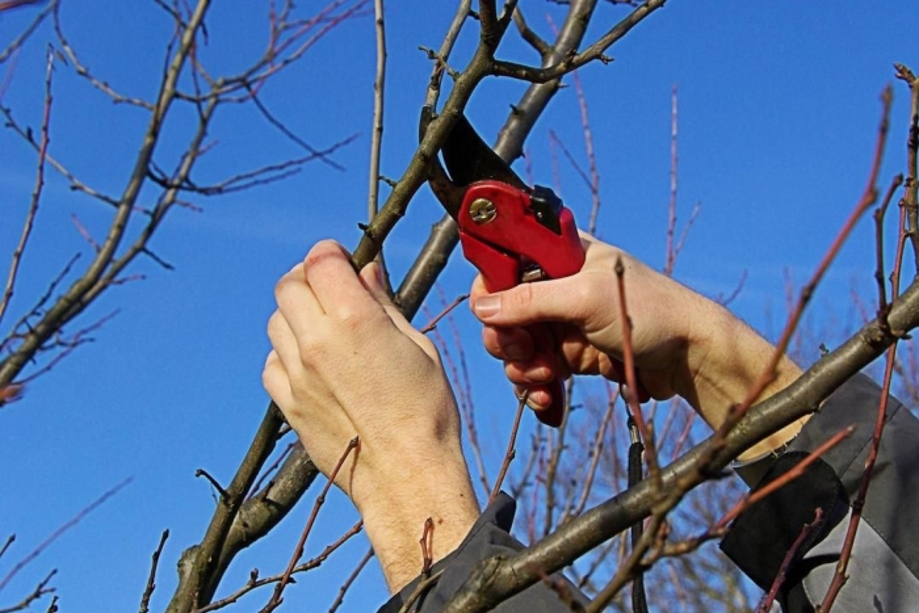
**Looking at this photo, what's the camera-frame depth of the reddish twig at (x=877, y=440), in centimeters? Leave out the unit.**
77.7

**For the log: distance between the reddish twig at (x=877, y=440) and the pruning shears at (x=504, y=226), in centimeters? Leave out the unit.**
25.4

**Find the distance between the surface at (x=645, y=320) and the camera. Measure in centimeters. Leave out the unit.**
90.0

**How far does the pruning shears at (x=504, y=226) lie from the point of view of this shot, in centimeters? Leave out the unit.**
91.9

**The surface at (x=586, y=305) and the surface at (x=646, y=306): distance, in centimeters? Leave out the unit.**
3.9

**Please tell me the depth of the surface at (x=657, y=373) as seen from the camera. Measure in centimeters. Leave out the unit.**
95.2

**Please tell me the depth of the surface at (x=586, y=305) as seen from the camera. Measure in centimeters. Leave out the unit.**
88.4

